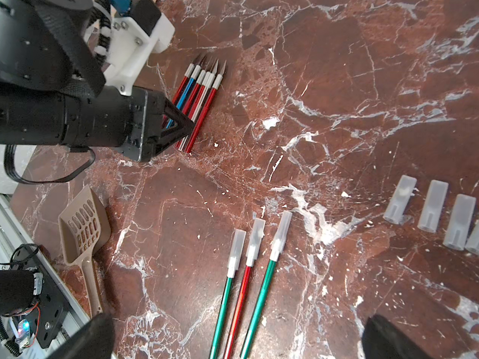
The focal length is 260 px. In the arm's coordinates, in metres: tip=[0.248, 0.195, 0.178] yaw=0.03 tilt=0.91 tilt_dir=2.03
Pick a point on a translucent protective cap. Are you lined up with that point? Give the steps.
Translucent protective cap: at (278, 242)
Going straight down, the gripper lands at: (323, 294)
Offset right in the picture ≈ -0.038 m
Offset up in the picture ≈ 0.044 m
Picture right, in the arm's axes = (cos(yaw), sin(yaw)) = (cos(0.03), sin(0.03)) = (1.000, 0.030)
Picture up, in the arm's axes = (-sin(yaw), cos(yaw)) = (-0.030, 1.000)
Move = offset right · picture right + offset up · picture up = -0.038 · (1.000, 0.030) + 0.044 · (-0.030, 1.000) = (-0.039, 0.043) m
Goal = tip + move = (0.248, 0.195) + (-0.039, 0.043) = (0.209, 0.238) m
Length of the move = √((-0.039)² + 0.043²) = 0.058 m
Lined up (within 0.02 m)? 0.058 ≥ 0.02, so no
